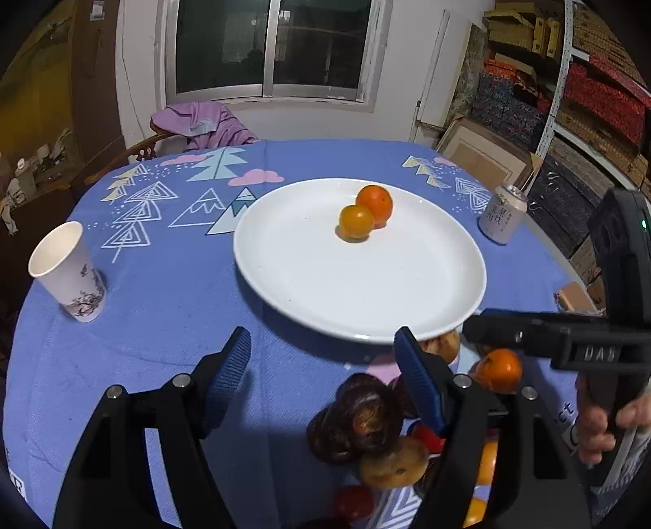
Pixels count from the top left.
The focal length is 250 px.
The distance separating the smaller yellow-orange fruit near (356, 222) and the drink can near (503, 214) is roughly 9.8 inches.
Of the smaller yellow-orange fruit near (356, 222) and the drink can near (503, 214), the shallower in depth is the smaller yellow-orange fruit.
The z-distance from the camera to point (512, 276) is 11.4 inches.
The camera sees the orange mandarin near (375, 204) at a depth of 10.7 inches.
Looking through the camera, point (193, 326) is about 7.6 inches away.
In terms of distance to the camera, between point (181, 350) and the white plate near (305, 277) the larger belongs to the white plate near (305, 277).
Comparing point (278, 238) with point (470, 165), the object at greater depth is point (470, 165).
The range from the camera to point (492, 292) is 10.3 inches.
